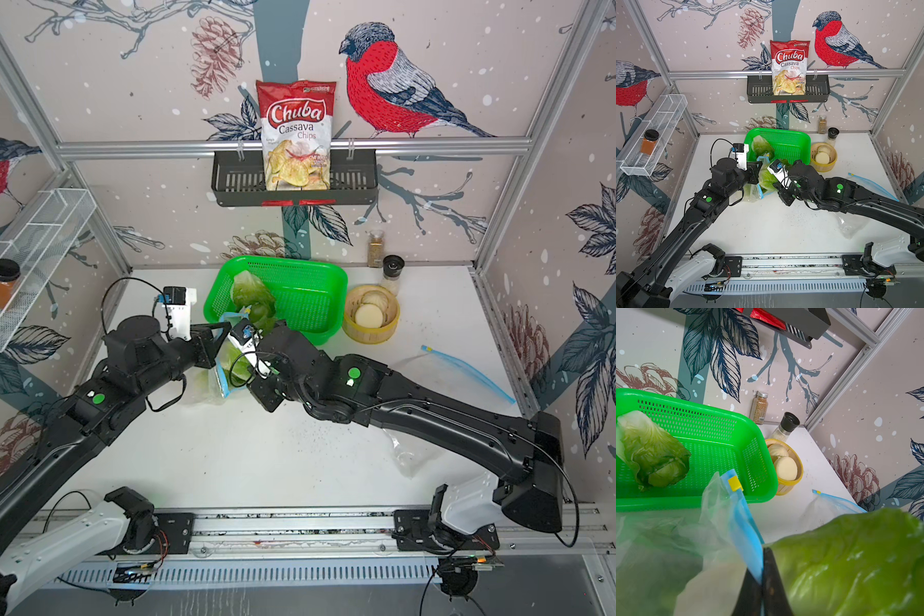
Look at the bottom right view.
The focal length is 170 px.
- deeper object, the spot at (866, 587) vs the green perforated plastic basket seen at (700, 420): The green perforated plastic basket seen at (700, 420).
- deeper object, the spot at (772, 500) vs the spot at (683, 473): The spot at (772, 500).
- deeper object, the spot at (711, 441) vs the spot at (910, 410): The spot at (910, 410).
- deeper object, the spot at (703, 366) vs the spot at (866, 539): The spot at (703, 366).
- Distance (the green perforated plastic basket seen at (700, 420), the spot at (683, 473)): 156 millimeters.
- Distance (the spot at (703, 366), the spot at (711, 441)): 212 millimeters.
